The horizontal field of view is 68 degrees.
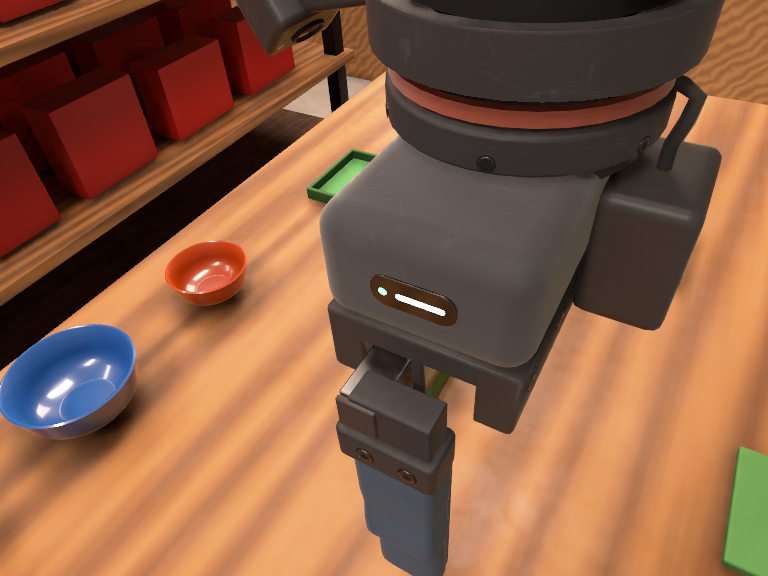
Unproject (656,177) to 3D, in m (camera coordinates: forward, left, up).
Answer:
(0.125, -0.060, 0.024)

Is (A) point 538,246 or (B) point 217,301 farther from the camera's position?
(B) point 217,301

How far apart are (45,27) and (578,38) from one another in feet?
4.158

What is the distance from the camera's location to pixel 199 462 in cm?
42.3

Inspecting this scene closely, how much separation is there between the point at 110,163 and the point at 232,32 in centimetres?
53.2

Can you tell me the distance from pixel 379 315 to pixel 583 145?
2.05 inches

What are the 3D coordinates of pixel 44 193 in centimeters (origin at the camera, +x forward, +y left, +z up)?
(124.0, 74.0, 20.6)

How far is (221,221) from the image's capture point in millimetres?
642

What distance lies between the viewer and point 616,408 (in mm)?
438

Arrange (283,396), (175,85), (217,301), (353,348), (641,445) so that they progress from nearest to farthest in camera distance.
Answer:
(353,348), (641,445), (283,396), (217,301), (175,85)

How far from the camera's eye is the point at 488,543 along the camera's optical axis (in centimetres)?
36.9

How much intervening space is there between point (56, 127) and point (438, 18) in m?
1.361

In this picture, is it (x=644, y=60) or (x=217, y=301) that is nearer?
(x=644, y=60)

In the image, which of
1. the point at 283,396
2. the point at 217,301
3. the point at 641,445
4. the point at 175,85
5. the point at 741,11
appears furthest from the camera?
the point at 741,11

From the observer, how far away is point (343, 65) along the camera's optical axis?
6.354 feet

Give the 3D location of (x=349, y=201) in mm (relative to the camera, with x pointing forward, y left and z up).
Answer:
(111, 7, 17)

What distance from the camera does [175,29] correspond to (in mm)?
1699

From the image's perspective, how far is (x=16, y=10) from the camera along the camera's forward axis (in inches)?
42.54

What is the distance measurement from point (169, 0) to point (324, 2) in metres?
1.868

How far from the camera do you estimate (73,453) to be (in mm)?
434

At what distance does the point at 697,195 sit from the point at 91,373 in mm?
484

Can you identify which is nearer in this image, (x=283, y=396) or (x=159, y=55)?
(x=283, y=396)

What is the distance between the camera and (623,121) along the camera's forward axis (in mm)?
108
